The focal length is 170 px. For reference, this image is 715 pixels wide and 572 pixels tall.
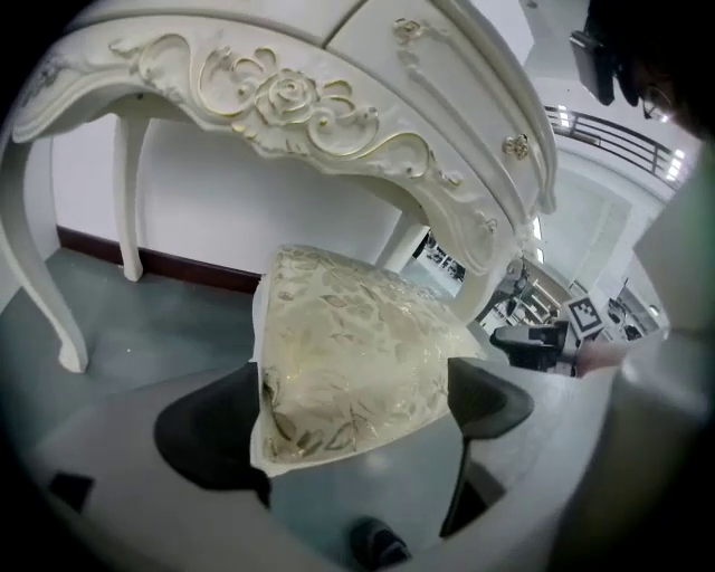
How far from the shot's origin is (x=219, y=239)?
495mm

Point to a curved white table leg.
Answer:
(34, 280)

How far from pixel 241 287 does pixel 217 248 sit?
0.654 feet

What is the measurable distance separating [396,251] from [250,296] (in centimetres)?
68.7

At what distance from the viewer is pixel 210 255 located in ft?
1.69

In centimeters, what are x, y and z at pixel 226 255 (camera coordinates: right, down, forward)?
(-49.1, -10.8, 53.8)

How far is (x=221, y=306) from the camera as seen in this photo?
557mm

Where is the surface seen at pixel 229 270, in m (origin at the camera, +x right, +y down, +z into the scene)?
(-0.514, -0.053, 0.588)

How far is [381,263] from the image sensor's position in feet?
2.66

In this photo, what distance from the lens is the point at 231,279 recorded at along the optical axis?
0.61m

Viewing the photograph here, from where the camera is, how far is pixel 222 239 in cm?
50.0

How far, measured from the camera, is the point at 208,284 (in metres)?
0.58

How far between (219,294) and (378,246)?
28.58 inches

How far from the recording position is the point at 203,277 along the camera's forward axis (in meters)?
0.56
